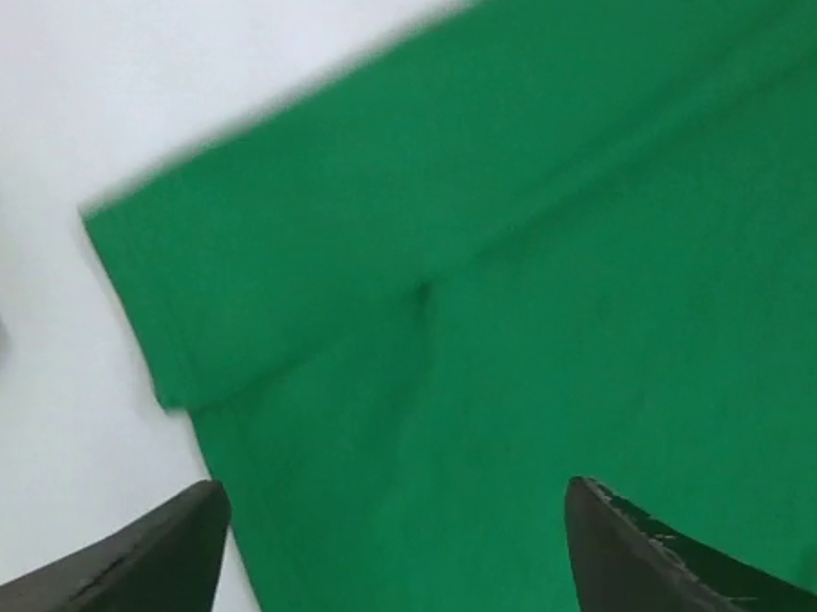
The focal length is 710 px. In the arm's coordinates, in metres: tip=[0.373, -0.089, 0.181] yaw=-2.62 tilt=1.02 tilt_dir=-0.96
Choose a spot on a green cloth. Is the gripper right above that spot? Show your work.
Green cloth: pixel (631, 229)
Where the gripper would land: (440, 492)
Error right in the picture ≈ 0.086 m
Error up in the picture ≈ 0.114 m
Picture right, in the arm's axes = (cos(yaw), sin(yaw)) = (cos(-2.62), sin(-2.62)) = (-0.867, -0.498)
Picture up, in the arm's axes = (-sin(yaw), cos(yaw)) = (0.498, -0.867)
Move = error right × picture right + error up × picture up = 0.086 × (-0.867, -0.498) + 0.114 × (0.498, -0.867) = (-0.018, -0.142) m
Target = tip + move = (0.373, -0.089) + (-0.018, -0.142) = (0.355, -0.231) m
Length of the move = √((-0.018)² + (-0.142)²) = 0.143 m
Lined up (within 0.02 m)? 0.143 ≥ 0.02, so no
